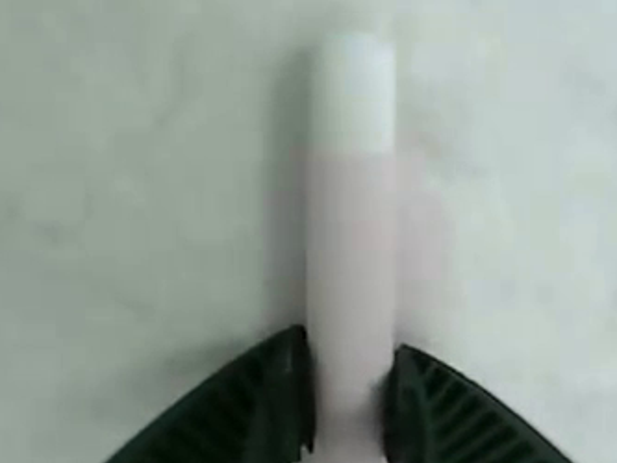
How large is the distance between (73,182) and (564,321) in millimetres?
75

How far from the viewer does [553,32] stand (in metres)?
0.118

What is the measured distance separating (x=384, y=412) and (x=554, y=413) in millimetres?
27

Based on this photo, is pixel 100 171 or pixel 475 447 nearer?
pixel 475 447

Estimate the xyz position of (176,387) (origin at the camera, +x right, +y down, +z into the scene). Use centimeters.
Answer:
(-2.0, 2.4, 12.9)

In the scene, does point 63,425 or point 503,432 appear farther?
point 63,425

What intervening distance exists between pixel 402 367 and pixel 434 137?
3.4 cm

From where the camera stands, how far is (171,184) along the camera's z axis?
124 millimetres

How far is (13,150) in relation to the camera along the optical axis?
0.411 ft

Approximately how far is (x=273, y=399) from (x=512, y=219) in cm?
4.4

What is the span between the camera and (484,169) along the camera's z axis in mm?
121

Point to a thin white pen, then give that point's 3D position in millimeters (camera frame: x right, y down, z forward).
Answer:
(349, 176), at (6, -8, 121)

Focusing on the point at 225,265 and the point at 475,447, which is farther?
the point at 225,265

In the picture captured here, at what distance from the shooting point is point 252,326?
0.415 ft

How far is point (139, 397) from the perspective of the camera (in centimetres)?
12.9

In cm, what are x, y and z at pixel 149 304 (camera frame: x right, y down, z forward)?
(-2.3, 1.1, 12.7)

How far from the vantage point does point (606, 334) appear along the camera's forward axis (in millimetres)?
123

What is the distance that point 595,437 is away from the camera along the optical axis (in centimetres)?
12.6
